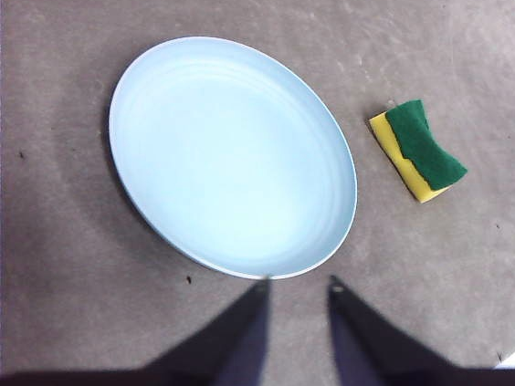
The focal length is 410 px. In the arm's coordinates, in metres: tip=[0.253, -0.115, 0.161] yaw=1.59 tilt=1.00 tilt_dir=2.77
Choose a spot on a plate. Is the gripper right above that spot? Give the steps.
Plate: pixel (229, 154)
Spot straight below the gripper: (167, 365)
Error right in the image ~ 0.022 m
Error up in the image ~ 0.159 m
Image right, in the arm's axes = (cos(yaw), sin(yaw)) = (cos(1.59), sin(1.59)) = (-0.019, 1.000)
Image up, in the arm's axes = (-sin(yaw), cos(yaw)) = (-1.000, -0.019)
Move = error right * image right + error up * image up = 0.022 * (-0.019, 1.000) + 0.159 * (-1.000, -0.019) = (-0.159, 0.019) m
Target = tip + move = (0.253, -0.115) + (-0.159, 0.019) = (0.094, -0.096) m
Length of the move = sqrt((-0.159)**2 + 0.019**2) = 0.160 m
Lined up (within 0.02 m)? 0.160 >= 0.02, so no
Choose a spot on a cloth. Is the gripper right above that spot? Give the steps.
Cloth: pixel (419, 150)
Spot straight below the gripper: (167, 365)
Error right in the image ~ 0.220 m
Error up in the image ~ 0.227 m
Image right, in the arm's axes = (cos(yaw), sin(yaw)) = (cos(1.59), sin(1.59)) = (-0.019, 1.000)
Image up, in the arm's axes = (-sin(yaw), cos(yaw)) = (-1.000, -0.019)
Move = error right * image right + error up * image up = 0.220 * (-0.019, 1.000) + 0.227 * (-1.000, -0.019) = (-0.231, 0.216) m
Target = tip + move = (0.253, -0.115) + (-0.231, 0.216) = (0.022, 0.101) m
Length of the move = sqrt((-0.231)**2 + 0.216**2) = 0.316 m
Lined up (within 0.02 m)? 0.316 >= 0.02, so no
